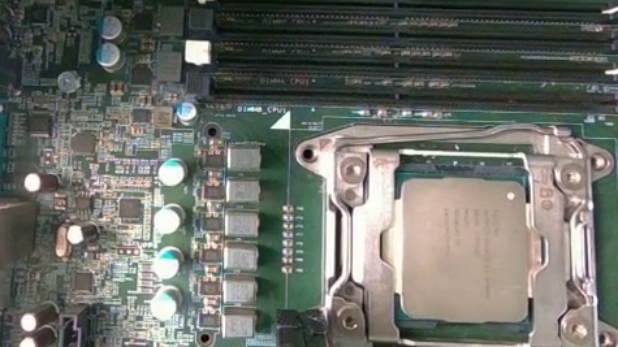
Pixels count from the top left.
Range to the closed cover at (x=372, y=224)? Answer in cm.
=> Around 16.0cm
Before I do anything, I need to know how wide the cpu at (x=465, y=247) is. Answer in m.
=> Around 0.041m
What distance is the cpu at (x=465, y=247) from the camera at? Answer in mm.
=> Around 157mm
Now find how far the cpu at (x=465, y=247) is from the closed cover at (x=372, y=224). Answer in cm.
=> Around 2.8cm
